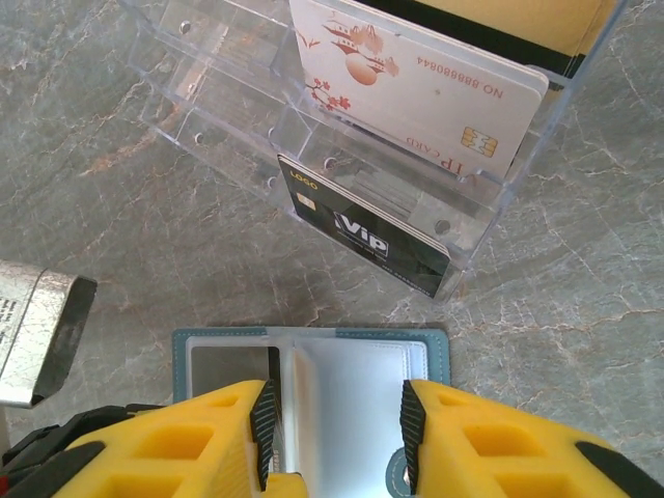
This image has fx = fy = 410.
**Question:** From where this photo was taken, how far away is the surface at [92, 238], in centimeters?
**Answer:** Roughly 28.7 cm.

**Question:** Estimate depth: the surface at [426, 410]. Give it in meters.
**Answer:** Roughly 0.076 m.

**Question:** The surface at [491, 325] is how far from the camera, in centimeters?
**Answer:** Roughly 19.2 cm.

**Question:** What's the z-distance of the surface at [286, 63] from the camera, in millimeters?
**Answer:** Roughly 235 mm.

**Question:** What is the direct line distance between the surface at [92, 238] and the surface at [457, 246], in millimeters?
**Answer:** Roughly 249 mm.

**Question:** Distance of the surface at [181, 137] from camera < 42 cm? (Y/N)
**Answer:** Y.

